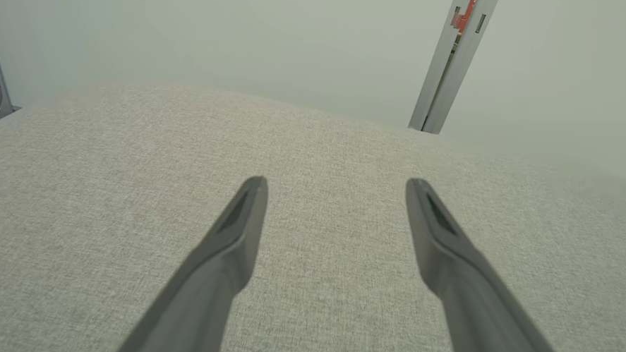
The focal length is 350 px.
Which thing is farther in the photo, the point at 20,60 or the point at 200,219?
the point at 20,60

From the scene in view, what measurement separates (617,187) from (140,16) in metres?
0.879

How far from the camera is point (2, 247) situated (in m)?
0.210

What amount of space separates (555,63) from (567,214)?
0.481 metres

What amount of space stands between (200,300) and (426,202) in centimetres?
6.0

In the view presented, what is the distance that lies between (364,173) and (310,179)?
57 millimetres

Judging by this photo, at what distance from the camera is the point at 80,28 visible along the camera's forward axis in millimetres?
740

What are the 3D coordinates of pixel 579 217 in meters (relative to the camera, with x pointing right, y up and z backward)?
(0.271, -0.042, -0.333)

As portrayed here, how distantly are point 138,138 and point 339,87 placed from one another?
1.631 ft

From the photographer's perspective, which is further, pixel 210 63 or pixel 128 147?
pixel 210 63

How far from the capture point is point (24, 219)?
0.230 m

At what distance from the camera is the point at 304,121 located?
0.414 m

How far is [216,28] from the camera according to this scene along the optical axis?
70.4 cm

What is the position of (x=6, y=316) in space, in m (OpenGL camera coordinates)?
(-0.160, -0.074, -0.180)

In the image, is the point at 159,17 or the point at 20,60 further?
the point at 20,60

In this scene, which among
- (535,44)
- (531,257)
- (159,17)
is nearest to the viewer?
(531,257)

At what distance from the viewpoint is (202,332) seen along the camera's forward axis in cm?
6.5

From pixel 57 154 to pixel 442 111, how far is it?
69.1 centimetres

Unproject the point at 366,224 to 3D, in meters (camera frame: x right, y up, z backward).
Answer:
(0.043, -0.038, -0.272)

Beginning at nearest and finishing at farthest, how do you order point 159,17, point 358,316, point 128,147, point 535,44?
point 358,316 → point 128,147 → point 535,44 → point 159,17

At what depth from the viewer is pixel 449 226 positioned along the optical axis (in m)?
0.084

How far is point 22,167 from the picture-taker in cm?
27.3

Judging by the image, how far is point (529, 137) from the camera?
75.2 centimetres
